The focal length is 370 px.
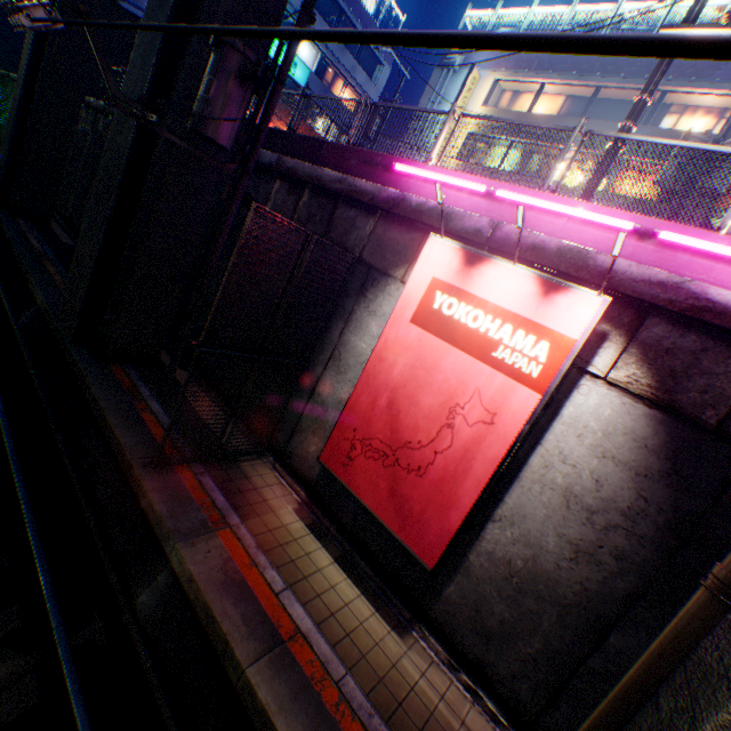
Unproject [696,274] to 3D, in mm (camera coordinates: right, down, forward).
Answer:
(4205, -1155, 4648)

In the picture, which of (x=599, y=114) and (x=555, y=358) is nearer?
(x=555, y=358)

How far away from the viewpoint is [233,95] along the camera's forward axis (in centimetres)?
650

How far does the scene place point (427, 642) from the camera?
5.77 meters

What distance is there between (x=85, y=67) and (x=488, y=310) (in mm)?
21214

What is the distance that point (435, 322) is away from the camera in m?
5.61

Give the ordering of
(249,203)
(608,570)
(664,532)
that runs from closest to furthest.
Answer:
(664,532)
(608,570)
(249,203)

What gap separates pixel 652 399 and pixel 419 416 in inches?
116

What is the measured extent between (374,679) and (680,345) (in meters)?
5.79

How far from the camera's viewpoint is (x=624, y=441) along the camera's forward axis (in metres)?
4.66

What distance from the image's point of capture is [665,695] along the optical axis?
10.5ft

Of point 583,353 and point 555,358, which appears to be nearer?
point 555,358

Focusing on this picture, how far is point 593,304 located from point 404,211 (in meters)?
3.68

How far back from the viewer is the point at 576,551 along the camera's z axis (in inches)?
192

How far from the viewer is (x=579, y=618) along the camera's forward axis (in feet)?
15.6

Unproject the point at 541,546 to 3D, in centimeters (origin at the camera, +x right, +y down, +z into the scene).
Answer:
(246, 252, 509)

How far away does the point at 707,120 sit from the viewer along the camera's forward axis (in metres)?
15.8

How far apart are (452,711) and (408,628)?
1135mm

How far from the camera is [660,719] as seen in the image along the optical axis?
9.98 feet

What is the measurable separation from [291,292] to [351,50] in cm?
3201

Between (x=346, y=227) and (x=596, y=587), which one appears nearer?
(x=596, y=587)

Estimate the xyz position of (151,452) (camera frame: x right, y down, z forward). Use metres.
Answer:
(-4.02, 1.64, 6.86)

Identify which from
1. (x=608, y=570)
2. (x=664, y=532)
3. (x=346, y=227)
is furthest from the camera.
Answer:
(x=346, y=227)
